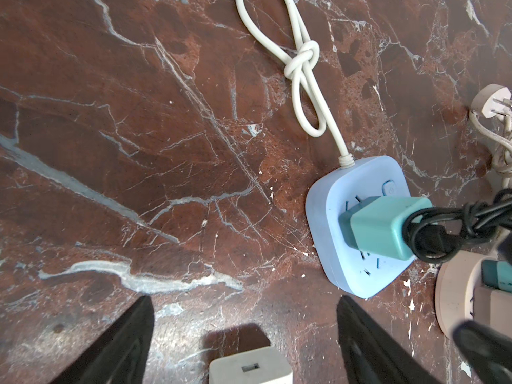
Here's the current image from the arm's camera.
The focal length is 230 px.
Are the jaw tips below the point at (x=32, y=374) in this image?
no
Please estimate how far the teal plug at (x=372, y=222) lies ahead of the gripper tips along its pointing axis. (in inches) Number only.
2.3
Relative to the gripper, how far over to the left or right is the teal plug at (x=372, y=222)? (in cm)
8.4 right
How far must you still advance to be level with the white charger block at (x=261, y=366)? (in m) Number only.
0.025
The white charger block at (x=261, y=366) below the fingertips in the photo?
yes
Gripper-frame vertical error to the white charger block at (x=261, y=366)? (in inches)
3.7 down
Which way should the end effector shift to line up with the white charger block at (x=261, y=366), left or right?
right
